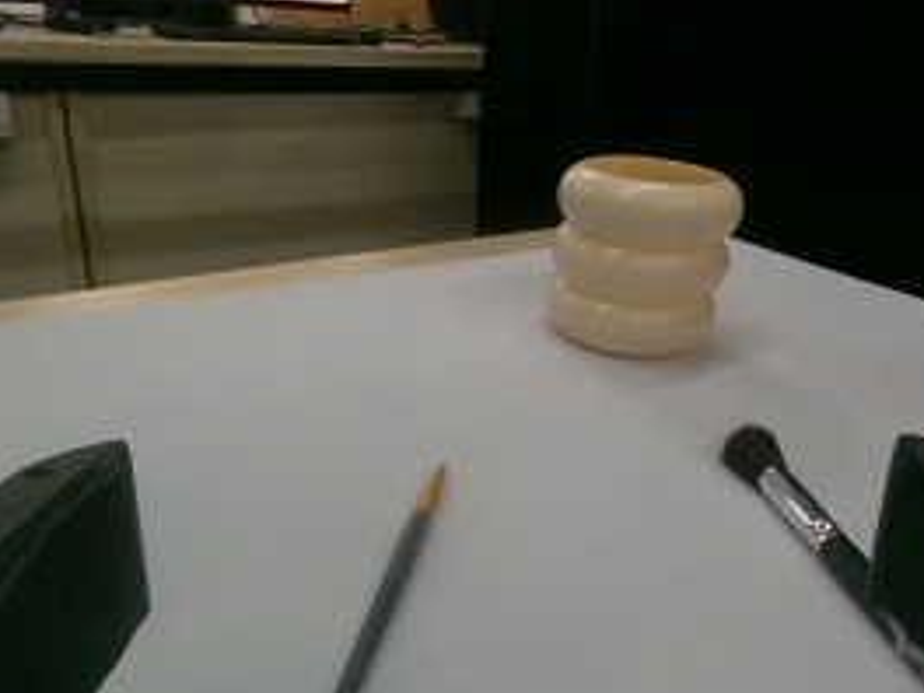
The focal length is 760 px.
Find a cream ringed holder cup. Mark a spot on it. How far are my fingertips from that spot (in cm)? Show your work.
Where the fingertips would meet: pixel (495, 467), depth: about 11.4 cm
Cream ringed holder cup: pixel (645, 253), depth: about 41.3 cm
Ahead = object depth - fingertip depth = 41.3 - 11.4 = 29.9 cm
Right of the fingertips: about 10.7 cm
Down from the fingertips: about -9.7 cm
Total distance = sqrt(ahead^2 + right^2 + down^2) = sqrt(29.9^2 + 10.7^2 + (-9.7)^2) = 33.2 cm
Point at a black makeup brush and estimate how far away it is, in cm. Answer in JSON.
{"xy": [803, 512], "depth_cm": 29.9}
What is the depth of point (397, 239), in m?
1.904
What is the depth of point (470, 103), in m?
1.843
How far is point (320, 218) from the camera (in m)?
1.753
